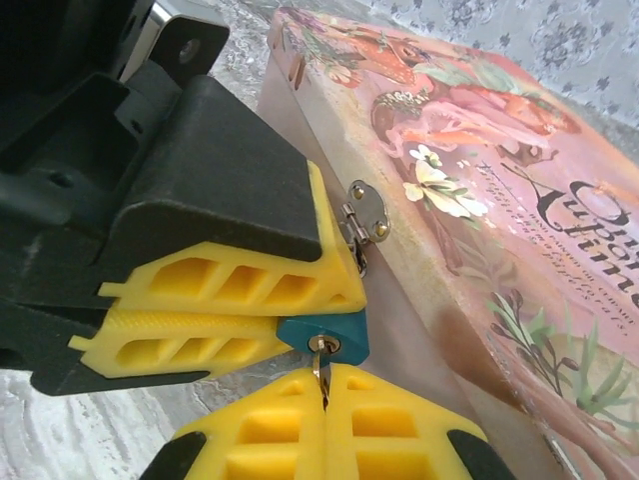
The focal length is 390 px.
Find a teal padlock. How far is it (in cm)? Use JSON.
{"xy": [342, 330], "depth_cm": 10.0}
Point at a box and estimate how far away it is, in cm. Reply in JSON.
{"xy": [509, 250], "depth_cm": 12.5}
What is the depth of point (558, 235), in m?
0.14
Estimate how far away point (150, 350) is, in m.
0.08
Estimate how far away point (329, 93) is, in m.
0.15
